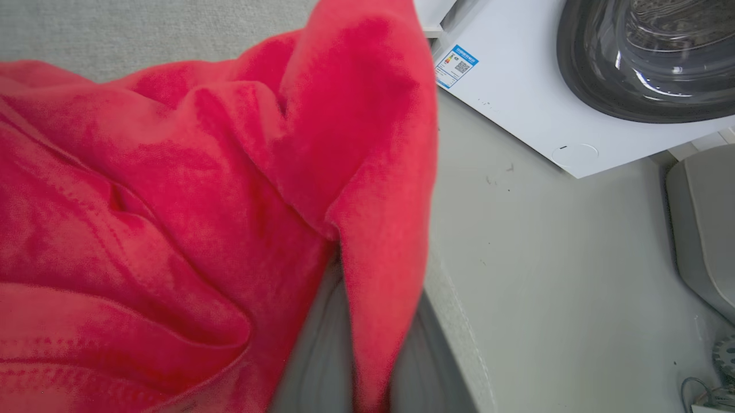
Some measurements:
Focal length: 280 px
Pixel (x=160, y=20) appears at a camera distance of 15 cm.
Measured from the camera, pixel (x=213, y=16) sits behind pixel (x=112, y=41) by 3 cm.
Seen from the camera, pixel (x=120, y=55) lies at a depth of 13 cm.
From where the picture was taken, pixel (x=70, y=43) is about 13 cm away.
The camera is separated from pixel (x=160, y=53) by 14 cm.
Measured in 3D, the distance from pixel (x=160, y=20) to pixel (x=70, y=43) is 4 cm.
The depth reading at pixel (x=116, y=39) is 14 cm.
